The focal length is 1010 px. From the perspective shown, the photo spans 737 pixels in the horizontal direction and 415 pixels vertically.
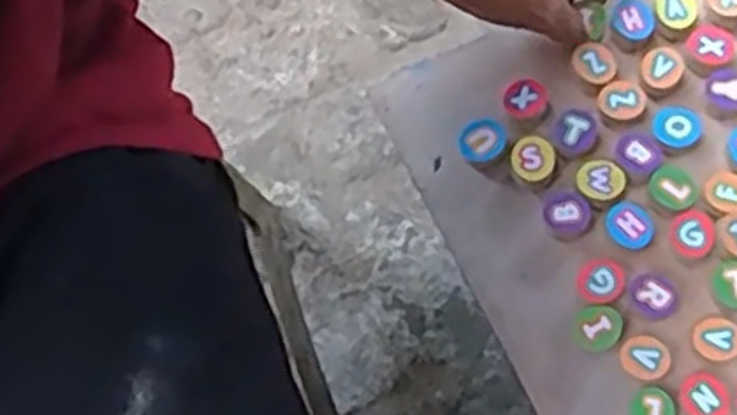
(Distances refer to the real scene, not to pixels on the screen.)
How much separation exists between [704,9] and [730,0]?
0.02 metres

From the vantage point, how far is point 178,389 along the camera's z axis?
0.32 meters

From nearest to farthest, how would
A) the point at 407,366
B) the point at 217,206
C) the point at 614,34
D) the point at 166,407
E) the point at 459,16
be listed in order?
1. the point at 166,407
2. the point at 217,206
3. the point at 614,34
4. the point at 407,366
5. the point at 459,16

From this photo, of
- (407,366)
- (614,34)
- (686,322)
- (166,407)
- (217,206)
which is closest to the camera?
(166,407)

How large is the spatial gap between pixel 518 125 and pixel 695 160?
0.12 metres

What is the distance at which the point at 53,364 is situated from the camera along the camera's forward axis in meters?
0.32

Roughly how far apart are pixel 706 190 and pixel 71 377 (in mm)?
436

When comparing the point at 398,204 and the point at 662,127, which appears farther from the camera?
the point at 398,204

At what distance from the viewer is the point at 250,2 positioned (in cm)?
110.4

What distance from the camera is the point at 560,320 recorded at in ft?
2.07

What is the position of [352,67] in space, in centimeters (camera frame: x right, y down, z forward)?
(-1.5, -14.5, 107.8)

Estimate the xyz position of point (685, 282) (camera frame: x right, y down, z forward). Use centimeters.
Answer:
(20.3, 4.7, 63.1)

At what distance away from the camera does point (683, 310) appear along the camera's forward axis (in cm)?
62.7

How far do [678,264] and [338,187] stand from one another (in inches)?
17.75

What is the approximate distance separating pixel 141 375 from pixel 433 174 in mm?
384

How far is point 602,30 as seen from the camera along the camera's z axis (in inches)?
26.74

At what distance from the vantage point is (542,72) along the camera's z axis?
2.275 feet

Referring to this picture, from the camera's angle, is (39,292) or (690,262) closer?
(39,292)

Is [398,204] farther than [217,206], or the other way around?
[398,204]

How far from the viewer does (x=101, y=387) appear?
317 millimetres

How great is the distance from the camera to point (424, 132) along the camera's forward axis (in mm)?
682

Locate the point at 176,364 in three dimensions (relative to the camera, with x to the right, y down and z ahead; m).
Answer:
(-0.059, 0.049, 0.320)

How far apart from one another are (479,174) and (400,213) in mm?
338
